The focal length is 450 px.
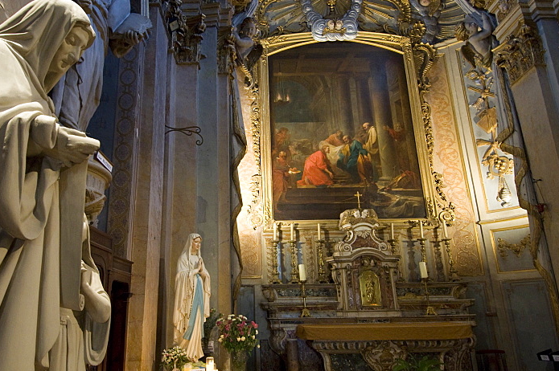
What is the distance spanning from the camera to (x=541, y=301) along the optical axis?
9744 mm

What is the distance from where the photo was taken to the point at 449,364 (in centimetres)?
849

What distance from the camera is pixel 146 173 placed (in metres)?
4.93

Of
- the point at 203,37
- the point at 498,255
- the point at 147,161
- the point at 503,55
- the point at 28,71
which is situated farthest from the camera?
the point at 498,255

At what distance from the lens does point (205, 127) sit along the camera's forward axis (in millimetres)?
7012

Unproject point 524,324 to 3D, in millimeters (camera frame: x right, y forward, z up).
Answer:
(5156, 9906, -2953)

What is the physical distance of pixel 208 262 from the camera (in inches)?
244

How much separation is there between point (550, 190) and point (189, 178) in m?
5.99

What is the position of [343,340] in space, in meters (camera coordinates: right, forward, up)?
(1.15, 8.24, -2.83)

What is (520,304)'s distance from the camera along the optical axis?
10.0 metres

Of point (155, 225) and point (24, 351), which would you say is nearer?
point (24, 351)

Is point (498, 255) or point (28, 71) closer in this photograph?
point (28, 71)

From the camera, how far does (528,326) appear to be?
32.3 feet

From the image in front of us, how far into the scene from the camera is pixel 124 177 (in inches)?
183

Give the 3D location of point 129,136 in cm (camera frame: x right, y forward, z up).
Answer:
(-166, 479, 54)

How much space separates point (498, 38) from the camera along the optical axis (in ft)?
30.5

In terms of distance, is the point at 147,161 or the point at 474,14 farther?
the point at 474,14

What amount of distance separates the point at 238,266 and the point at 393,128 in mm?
6613

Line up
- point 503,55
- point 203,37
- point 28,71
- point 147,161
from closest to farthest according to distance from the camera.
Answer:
point 28,71 < point 147,161 < point 203,37 < point 503,55

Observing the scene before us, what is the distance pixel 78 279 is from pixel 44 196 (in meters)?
0.30

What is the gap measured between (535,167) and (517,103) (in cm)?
130

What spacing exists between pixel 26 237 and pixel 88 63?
279 cm

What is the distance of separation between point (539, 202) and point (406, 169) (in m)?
3.76
